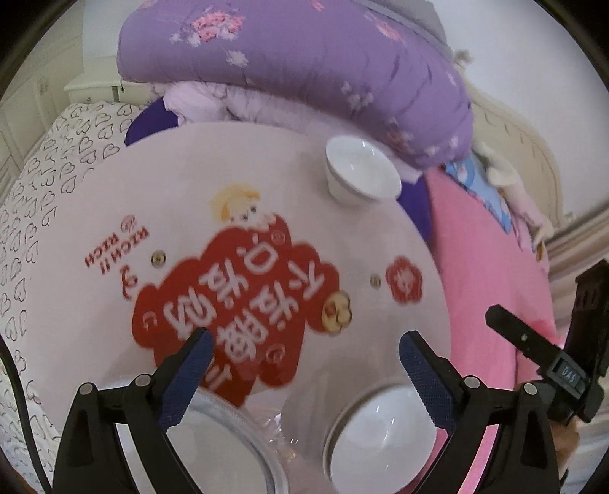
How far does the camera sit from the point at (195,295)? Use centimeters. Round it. 25 cm.
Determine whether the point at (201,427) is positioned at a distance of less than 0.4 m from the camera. Yes.
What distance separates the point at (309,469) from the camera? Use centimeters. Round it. 21 cm.
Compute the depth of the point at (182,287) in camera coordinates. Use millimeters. 251 mm.
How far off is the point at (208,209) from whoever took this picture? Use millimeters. 298 mm.
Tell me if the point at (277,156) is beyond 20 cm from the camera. Yes.
